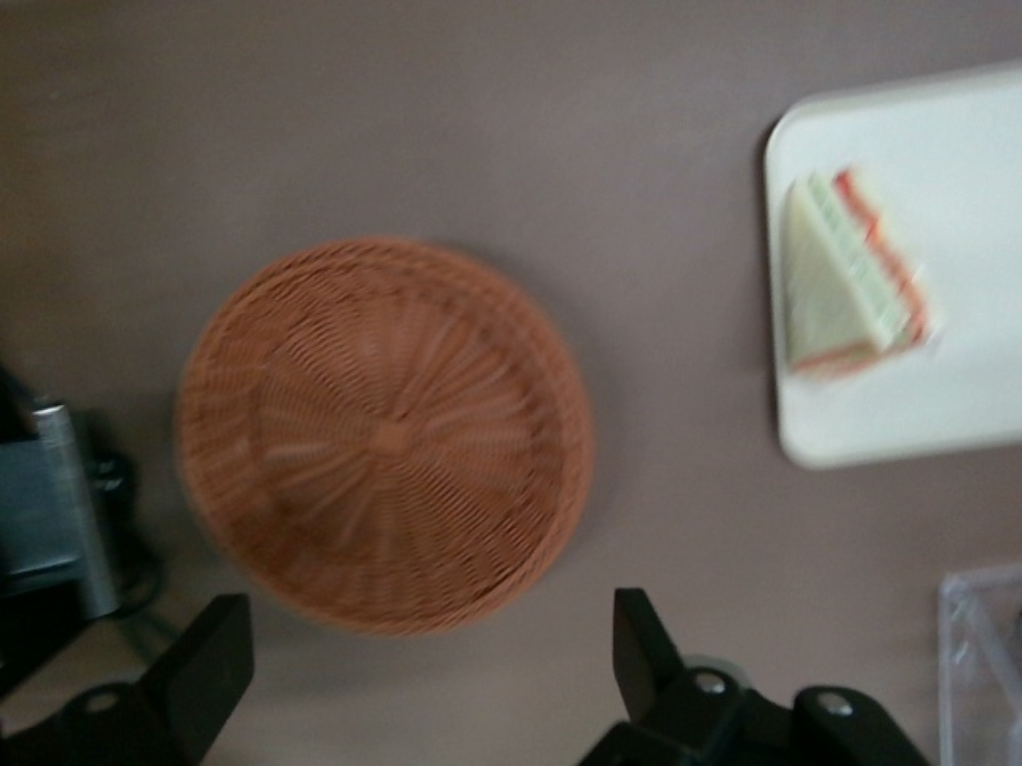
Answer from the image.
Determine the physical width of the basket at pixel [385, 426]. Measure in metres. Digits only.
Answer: 0.289
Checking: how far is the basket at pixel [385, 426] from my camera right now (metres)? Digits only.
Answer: 0.479
